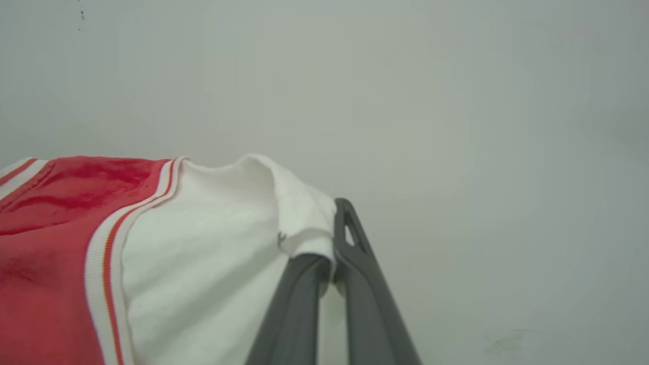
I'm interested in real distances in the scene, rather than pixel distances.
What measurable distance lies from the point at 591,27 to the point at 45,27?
25.04 inches

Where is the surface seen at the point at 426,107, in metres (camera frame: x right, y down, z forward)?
(0.125, -0.092, 0.365)

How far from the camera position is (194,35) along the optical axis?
1.153 ft

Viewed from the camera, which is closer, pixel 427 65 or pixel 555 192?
pixel 427 65

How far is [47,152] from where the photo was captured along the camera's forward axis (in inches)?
15.83

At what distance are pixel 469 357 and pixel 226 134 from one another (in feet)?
1.482

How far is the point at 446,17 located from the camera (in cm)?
32.9

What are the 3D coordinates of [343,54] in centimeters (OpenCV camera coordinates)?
(2.2, -15.0, 35.2)

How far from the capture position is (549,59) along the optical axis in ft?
1.068

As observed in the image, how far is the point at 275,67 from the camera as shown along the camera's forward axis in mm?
359

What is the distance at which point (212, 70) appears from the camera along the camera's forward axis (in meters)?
0.362

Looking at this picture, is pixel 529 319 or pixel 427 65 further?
pixel 529 319

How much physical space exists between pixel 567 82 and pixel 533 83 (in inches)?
1.50

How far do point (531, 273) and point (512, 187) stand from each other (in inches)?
4.63

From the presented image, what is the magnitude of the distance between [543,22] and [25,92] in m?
0.638

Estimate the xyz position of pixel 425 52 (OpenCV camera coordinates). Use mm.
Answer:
(116, -150, 341)

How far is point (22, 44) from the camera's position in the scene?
358mm

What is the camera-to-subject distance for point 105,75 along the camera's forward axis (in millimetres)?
367

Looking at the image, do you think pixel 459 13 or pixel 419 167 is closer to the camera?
pixel 459 13

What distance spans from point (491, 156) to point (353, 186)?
0.182 metres

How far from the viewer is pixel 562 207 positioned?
387mm
